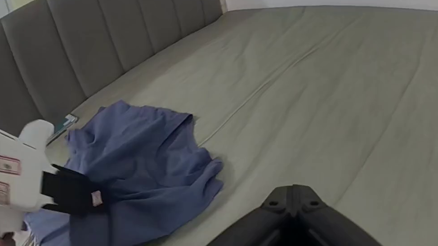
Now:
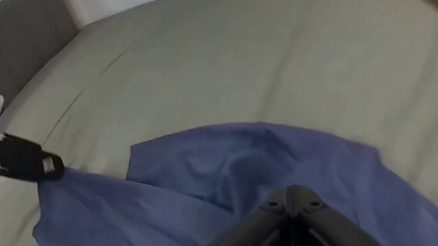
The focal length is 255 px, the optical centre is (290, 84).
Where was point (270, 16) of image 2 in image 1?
out of view
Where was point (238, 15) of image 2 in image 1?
[435, 46]
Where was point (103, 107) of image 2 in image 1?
[314, 106]
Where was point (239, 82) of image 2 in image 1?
out of view
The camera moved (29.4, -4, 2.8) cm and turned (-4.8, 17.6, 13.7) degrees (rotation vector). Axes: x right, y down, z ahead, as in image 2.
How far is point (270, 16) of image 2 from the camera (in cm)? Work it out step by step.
Match in image 1: out of view, so can't triangulate
Estimated depth ≈ 62.6 cm
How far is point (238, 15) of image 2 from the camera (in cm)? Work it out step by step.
Match in image 1: (435, 46)
Lens distortion: too large to triangulate
Estimated depth ≈ 67.0 cm
